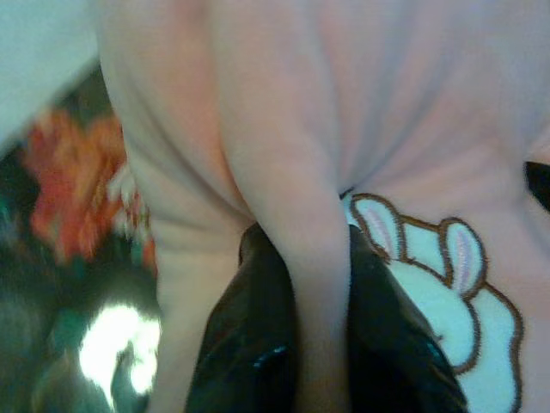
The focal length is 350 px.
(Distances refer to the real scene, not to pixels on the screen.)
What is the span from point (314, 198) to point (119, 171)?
140 millimetres

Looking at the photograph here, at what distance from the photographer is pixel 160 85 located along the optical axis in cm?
9.0

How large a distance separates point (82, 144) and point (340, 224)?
166 mm

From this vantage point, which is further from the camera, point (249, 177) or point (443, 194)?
point (443, 194)

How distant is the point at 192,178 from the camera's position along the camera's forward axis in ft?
0.320

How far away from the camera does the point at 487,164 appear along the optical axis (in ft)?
0.384

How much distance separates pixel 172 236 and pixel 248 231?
0.126 ft

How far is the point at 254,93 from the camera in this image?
75mm

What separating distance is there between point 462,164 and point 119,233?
146 mm

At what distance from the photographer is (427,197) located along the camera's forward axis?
0.366 feet

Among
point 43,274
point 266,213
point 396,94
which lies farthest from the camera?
point 43,274

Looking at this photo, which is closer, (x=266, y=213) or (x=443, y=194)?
(x=266, y=213)

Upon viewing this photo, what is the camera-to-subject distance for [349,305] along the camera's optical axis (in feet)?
0.205

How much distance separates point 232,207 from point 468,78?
0.275 ft

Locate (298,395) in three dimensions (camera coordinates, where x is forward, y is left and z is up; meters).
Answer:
(0.060, -0.004, -0.033)

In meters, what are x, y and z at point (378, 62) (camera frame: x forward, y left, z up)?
(0.092, -0.026, 0.038)

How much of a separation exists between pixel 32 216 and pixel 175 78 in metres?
0.121

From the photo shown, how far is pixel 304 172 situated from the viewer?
0.236 feet

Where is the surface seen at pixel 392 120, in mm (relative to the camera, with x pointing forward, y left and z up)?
(101, -33, 25)

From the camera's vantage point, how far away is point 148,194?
0.361 feet

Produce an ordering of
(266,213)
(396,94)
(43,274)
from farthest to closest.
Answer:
(43,274) > (396,94) > (266,213)

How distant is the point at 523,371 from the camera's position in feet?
0.307

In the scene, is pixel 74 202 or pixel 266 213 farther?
pixel 74 202
